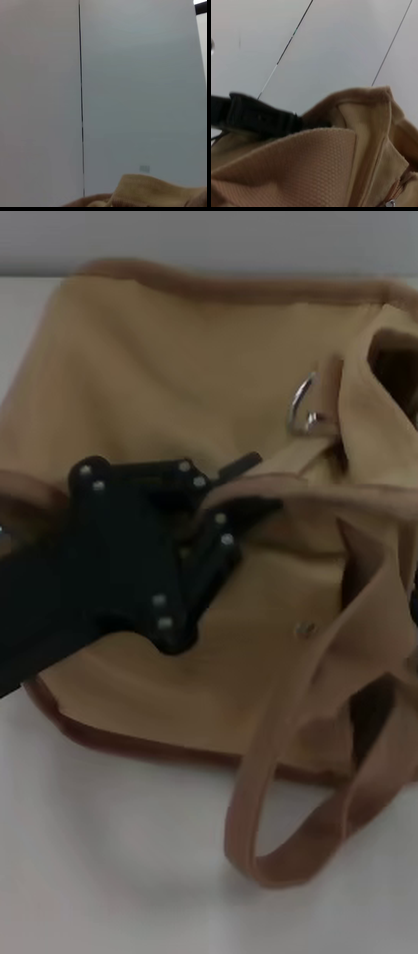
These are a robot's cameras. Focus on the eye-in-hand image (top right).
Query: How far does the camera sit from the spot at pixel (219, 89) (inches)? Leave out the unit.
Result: 31.4
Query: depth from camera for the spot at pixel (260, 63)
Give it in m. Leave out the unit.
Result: 0.854
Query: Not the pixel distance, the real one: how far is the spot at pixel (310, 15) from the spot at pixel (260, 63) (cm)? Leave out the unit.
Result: 22.7
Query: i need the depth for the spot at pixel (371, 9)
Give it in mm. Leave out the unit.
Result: 747
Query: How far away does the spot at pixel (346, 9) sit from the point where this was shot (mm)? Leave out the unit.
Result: 787
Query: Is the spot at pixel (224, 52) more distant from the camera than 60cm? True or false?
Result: true
